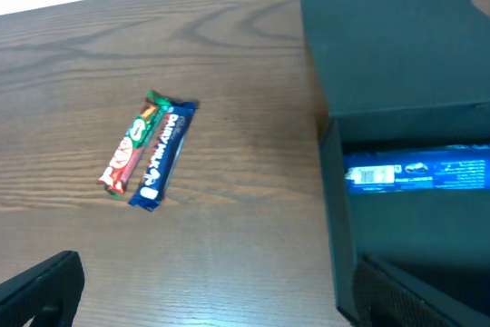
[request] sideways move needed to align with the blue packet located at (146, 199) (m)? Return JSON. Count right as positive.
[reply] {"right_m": -0.081}
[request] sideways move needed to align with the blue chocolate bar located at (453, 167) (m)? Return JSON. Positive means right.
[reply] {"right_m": 0.228}
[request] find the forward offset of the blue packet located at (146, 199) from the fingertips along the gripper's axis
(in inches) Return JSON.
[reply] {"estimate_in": 8.9}
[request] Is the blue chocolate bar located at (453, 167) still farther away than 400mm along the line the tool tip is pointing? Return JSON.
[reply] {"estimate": false}
